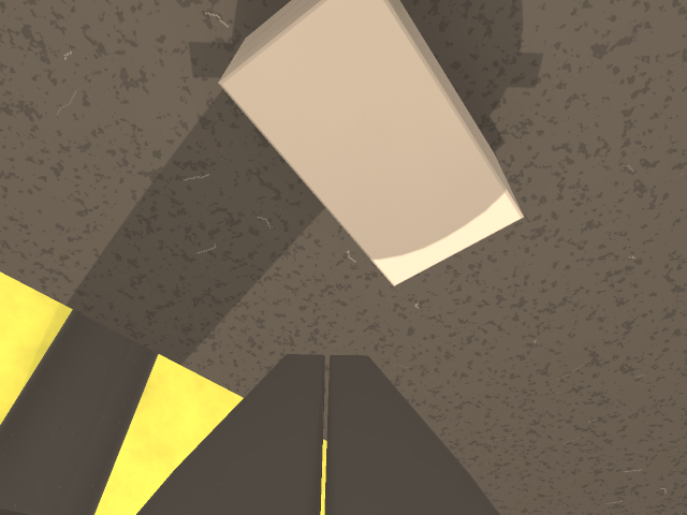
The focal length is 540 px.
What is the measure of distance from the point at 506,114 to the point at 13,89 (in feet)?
0.612

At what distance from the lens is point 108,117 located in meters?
0.211

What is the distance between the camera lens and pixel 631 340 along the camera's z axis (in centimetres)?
27.7

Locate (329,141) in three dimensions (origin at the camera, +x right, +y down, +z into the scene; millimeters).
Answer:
(-4, -35, 162)

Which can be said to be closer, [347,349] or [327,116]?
[327,116]

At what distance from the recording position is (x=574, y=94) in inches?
7.98

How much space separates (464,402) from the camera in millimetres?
308

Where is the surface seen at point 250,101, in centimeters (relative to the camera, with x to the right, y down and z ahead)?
(-2.7, -4.5, 15.6)

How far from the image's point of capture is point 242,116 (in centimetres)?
21.0

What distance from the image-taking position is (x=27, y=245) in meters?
0.248

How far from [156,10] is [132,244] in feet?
0.339

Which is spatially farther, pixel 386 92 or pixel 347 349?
pixel 347 349

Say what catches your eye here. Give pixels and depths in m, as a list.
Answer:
- block (373, 130): 0.160 m

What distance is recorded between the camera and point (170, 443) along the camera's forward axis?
553mm

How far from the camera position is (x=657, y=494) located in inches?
14.12

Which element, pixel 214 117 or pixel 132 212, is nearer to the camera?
pixel 214 117

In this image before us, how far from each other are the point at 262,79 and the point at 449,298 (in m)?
0.150

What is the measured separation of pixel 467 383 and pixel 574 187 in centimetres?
12.5
